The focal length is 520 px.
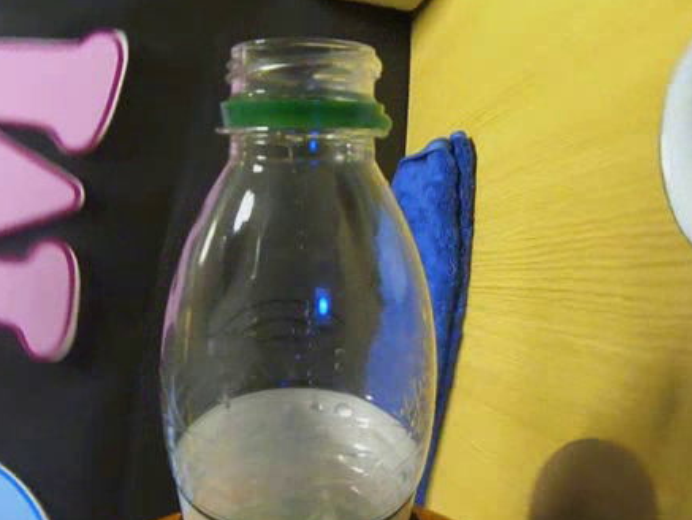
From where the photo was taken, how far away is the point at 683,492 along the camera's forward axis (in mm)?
132

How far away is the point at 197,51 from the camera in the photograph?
0.502 meters

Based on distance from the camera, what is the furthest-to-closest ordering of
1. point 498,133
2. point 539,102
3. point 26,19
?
point 26,19 > point 498,133 > point 539,102

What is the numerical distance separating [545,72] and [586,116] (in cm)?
7.2

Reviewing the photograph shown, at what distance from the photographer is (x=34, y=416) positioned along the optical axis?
1.342ft

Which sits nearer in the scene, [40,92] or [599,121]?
[599,121]

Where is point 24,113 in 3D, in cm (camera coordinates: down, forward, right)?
(-17.3, 42.5, -31.9)

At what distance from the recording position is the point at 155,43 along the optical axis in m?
0.485

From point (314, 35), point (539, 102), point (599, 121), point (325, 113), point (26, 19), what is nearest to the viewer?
point (325, 113)

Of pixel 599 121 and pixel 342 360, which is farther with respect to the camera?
pixel 599 121

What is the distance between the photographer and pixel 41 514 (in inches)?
15.45

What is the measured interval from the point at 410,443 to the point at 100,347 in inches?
16.61

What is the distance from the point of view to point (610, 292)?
21.4cm

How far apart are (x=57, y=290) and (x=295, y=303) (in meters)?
0.427

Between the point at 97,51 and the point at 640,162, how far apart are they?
505 millimetres

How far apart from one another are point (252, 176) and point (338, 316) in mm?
33

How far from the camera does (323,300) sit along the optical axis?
0.090m

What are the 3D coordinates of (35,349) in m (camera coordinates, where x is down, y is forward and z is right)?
(0.094, 0.417, -0.292)

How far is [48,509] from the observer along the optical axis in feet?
1.305

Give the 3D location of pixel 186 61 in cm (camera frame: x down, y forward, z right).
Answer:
(-24.5, 49.7, -16.7)

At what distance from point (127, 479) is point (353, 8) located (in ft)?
2.206

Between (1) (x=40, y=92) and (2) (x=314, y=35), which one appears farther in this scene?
(2) (x=314, y=35)

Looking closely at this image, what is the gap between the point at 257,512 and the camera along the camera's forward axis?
0.092 m
